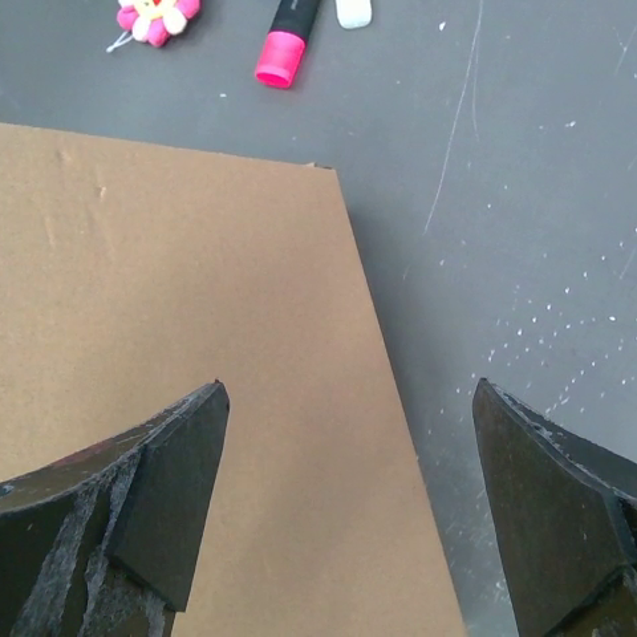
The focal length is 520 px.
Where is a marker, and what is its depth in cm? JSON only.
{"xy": [293, 20], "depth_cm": 35.1}
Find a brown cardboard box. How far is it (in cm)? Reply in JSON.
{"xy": [117, 275], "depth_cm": 19.0}
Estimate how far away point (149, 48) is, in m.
0.376
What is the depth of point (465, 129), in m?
0.341
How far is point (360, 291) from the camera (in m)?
0.264
